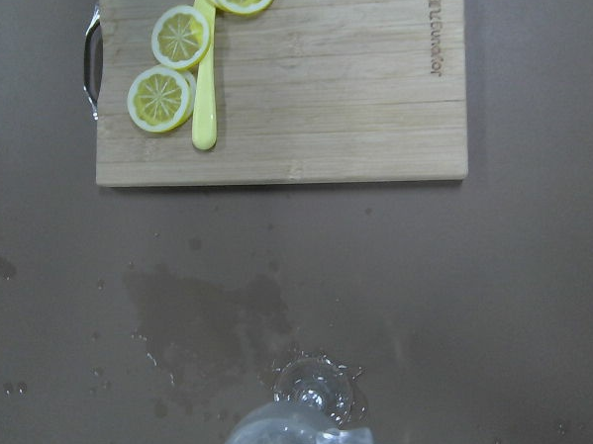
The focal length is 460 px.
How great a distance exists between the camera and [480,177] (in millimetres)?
387

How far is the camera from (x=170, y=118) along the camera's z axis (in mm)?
410

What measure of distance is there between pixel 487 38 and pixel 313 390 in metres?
0.341

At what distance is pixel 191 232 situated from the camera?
16.74 inches

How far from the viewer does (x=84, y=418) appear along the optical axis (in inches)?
16.99

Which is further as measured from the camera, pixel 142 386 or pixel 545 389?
pixel 142 386

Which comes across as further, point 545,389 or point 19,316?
point 19,316

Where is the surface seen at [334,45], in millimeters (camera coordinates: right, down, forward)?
(33, -153, 398)

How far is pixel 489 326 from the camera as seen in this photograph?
37.9cm

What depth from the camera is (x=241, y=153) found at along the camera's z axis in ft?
1.331

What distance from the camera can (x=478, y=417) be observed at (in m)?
0.377

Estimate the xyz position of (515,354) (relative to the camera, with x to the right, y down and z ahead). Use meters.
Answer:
(0.181, 0.110, 0.375)

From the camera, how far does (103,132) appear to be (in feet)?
1.403

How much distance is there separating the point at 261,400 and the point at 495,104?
0.329m

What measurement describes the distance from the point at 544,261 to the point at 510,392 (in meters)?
0.112

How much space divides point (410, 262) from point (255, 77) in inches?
8.34

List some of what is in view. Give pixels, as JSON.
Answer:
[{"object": "glass", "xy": [285, 438]}]
